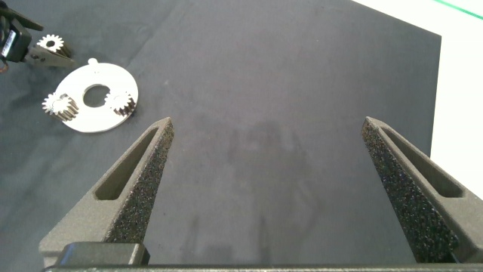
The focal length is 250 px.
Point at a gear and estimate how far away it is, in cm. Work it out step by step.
Pixel: (61, 108)
Edge pixels: (47, 98), (75, 115)
Apparent size = sqrt((75 - 47)^2 + (115 - 98)^2) = 33 px
Physical size: about 5.2 cm
Distance from the camera = focal length * physical size / apparent size = 250 * 5.2 / 33 = 39.4 cm
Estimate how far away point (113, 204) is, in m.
0.075
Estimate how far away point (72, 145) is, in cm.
40.9
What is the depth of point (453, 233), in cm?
6.8
